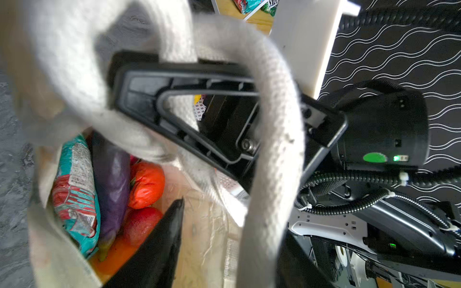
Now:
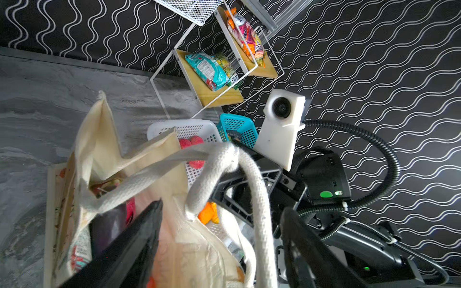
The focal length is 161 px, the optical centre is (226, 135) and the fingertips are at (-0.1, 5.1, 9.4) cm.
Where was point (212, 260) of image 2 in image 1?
[216, 212]
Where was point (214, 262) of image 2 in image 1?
[217, 215]
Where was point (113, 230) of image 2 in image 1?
[114, 167]
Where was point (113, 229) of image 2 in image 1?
[114, 166]
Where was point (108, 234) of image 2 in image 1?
[108, 170]
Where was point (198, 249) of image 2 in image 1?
[202, 197]
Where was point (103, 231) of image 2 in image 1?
[104, 164]
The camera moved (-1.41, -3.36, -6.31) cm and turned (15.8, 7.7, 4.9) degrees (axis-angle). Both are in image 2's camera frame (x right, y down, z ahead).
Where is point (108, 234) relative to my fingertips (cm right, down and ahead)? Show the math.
In image 1: (108, 170)
Lens distortion: small
Corrected for the turn = (108, 170) rotated by (-15.8, -7.7, -4.9) degrees = (59, 244)
Disparity in x = 59 - 108 = -49 px
Pixels from centre = 59 - 226 = -167 px
Depth = (focal length * move right - pixels from centre * move ahead) / disparity = (161 * (-1.41) - (-167) * (-6.31)) / (-49) = (-227.01 - 1053.77) / (-49) = -1280.78 / (-49) = 26.1 cm
Right of the camera ~ -19.2 cm
Down from the camera ~ 15.1 cm
From the fingertips = (right, down, depth) - fingertips = (-19.2, 15.1, 26.1) - (-0.1, 5.1, 9.4) = (-19.1, 10.0, 16.7) cm
If I closed now, would that point be between the fingertips? no
